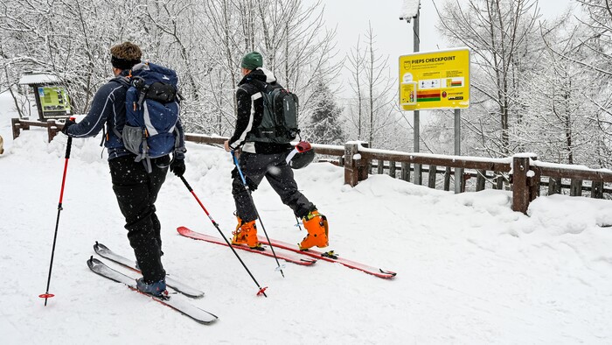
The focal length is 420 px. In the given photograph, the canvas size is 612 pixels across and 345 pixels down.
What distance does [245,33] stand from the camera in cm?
1092

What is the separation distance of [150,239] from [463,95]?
5.00m

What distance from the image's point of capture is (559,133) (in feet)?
42.0

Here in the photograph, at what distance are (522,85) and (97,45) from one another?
13.9m

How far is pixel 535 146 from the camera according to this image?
43.2 feet

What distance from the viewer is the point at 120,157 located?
3502 millimetres

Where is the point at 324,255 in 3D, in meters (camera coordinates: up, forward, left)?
(-0.91, 4.64, -0.21)

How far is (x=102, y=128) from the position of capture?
11.4 ft

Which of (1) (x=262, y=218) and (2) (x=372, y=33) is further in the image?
(2) (x=372, y=33)

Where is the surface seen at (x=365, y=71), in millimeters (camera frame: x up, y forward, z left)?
(4685, 19578, -2779)

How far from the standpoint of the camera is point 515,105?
14008mm

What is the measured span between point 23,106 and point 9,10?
11.6 m

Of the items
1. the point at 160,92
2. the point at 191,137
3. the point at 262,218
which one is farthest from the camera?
the point at 191,137

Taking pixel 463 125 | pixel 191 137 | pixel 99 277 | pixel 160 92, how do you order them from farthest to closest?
pixel 463 125 > pixel 191 137 > pixel 99 277 > pixel 160 92

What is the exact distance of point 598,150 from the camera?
12.4m

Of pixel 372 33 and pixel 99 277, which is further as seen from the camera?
pixel 372 33

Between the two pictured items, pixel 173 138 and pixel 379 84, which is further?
pixel 379 84

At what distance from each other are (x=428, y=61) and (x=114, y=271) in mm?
5357

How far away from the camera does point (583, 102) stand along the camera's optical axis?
11.8 metres

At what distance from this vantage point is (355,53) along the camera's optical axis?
18781 millimetres

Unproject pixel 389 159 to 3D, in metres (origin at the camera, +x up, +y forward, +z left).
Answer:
(0.20, 6.73, -1.33)

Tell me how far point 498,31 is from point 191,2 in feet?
35.6

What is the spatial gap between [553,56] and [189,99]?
1133 cm
